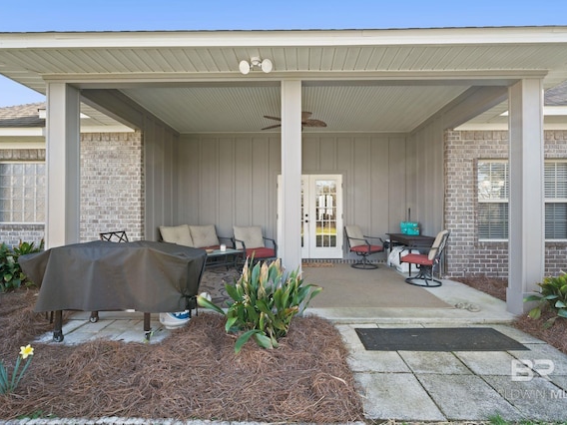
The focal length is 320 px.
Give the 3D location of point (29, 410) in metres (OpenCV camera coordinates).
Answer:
(-1.51, 1.18, 1.93)

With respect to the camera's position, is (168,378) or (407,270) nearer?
(168,378)

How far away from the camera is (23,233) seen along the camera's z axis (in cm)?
683

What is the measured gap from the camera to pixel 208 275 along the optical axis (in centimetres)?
593

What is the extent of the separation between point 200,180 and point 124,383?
572cm

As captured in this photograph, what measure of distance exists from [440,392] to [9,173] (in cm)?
874

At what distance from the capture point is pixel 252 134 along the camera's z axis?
7.43m

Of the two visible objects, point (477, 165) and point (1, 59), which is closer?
point (1, 59)

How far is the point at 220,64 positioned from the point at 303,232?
4.59 meters

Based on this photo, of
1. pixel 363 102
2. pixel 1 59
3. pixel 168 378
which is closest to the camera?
pixel 168 378

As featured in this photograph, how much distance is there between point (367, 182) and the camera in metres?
7.35

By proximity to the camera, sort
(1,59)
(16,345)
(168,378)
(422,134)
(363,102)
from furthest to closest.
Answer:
(422,134), (363,102), (1,59), (16,345), (168,378)

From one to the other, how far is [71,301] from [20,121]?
5.45m

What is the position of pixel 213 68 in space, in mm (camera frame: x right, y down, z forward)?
(-793, -1632, 3616)

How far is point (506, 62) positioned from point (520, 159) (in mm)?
1068

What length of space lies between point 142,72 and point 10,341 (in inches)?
118

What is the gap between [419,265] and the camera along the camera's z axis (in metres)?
5.30

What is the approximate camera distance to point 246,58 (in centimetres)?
337

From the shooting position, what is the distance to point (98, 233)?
6.40 metres

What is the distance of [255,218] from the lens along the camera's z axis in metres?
7.45

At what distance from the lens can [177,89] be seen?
4837 mm

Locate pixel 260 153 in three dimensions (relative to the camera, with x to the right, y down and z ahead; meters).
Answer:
(-0.54, -1.39, 7.44)

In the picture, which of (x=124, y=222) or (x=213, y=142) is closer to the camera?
(x=124, y=222)
